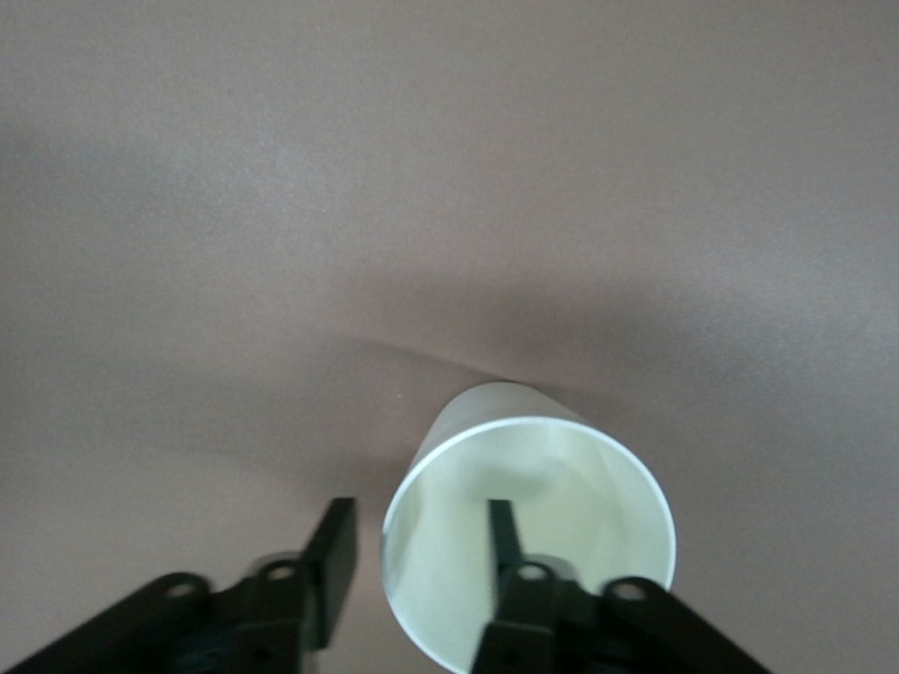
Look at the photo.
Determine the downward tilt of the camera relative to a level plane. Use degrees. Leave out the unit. 81
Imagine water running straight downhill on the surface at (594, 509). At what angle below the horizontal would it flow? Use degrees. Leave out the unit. 87
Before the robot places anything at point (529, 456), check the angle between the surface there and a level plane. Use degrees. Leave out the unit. 3
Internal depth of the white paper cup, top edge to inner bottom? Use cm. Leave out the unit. 8
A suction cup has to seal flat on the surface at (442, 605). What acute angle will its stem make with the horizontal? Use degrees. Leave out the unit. 4
